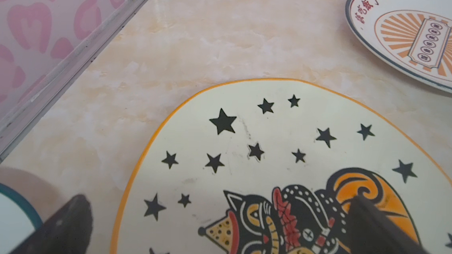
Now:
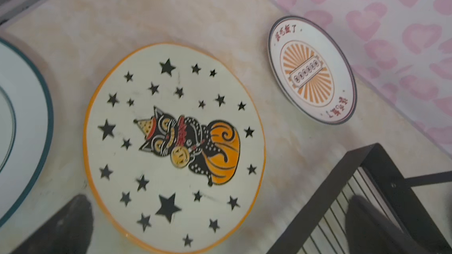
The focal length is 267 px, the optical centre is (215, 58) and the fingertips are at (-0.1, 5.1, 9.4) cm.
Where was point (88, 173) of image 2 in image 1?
out of view
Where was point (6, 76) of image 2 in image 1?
out of view
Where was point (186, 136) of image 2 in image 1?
[298, 225]
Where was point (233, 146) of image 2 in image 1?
[391, 209]
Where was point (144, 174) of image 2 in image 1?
out of view
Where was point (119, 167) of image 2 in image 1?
out of view
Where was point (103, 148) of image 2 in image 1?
out of view
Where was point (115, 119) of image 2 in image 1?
[166, 243]
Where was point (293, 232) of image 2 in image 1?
out of view
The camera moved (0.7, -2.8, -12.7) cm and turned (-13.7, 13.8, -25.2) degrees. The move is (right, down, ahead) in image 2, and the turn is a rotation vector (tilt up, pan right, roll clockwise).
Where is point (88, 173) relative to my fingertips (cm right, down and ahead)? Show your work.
In image 1: out of view, so can't triangulate
Depth ≈ 25.7 cm
Right of the camera ≈ -12.3 cm
Down from the camera ≈ 10.3 cm
From the fingertips = (right, down, depth) - fingertips = (-12.3, 10.3, 25.7) - (-0.1, 5.1, 9.4) = (-12.2, 5.2, 16.3) cm
Would closing now pinch that exact spot? no
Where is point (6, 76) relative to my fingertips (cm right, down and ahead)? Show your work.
In image 1: out of view, so can't triangulate
Depth ≈ 26.4 cm
Right of the camera = (x - centre x) × depth / focal length = (6 - 215) × 26.4 / 267 = -20.7 cm
Down from the camera = (y - centre y) × depth / focal length = (76 - 58) × 26.4 / 267 = 1.8 cm
From the fingertips = (right, down, depth) - fingertips = (-20.7, 1.8, 26.4) - (-0.1, 5.1, 9.4) = (-20.6, -3.3, 17.0) cm
Would closing now pinch that exact spot? no
